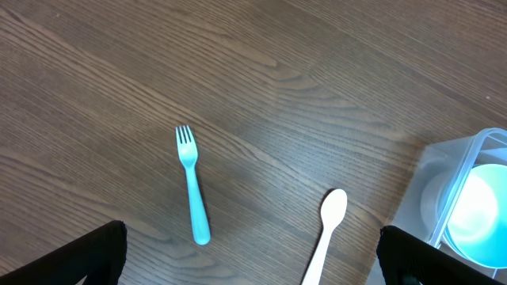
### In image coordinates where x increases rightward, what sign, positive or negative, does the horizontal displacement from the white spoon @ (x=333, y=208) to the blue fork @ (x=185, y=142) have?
negative

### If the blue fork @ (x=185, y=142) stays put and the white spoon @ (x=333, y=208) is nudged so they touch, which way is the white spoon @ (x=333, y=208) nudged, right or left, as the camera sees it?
left

